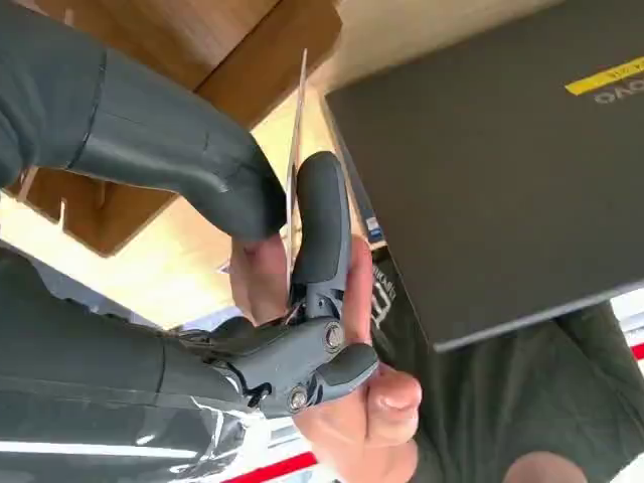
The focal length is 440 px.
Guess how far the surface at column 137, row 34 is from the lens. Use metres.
The camera is separated from the surface at column 137, row 34 by 0.219 meters.
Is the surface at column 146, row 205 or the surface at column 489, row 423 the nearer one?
Of the surface at column 146, row 205 and the surface at column 489, row 423, the lower depth value goes to the surface at column 146, row 205.
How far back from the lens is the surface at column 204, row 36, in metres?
The camera sees the surface at column 204, row 36 at a depth of 0.225 meters.
